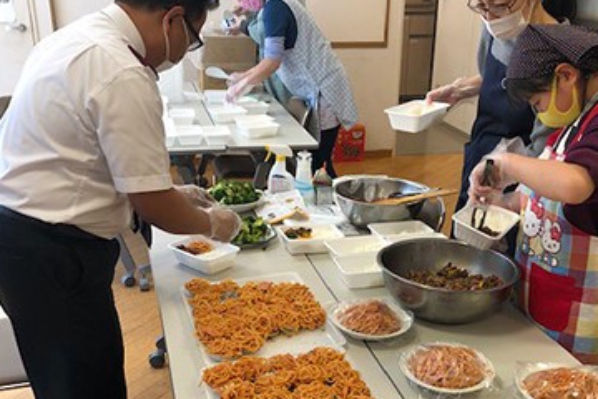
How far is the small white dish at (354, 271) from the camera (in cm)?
186.9
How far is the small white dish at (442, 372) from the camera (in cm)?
145.9
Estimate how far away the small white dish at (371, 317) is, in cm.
165.7
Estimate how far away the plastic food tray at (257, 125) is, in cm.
335.5
